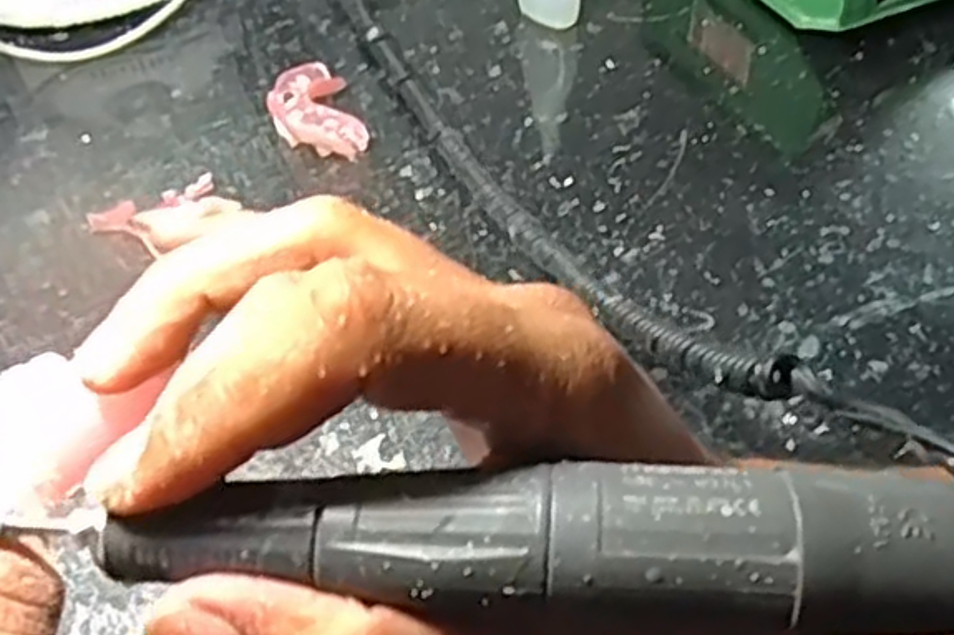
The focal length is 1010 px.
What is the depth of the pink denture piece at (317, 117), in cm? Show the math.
Endpoints: (305, 63), (351, 161)
True size ≈ 4.6 cm
Apparent size = √((351 - 305)² + (161 - 63)²) = 108 px
Distance from the camera = focal length · true size / apparent size = 1010 · 4.6 / 108 = 43.0 cm
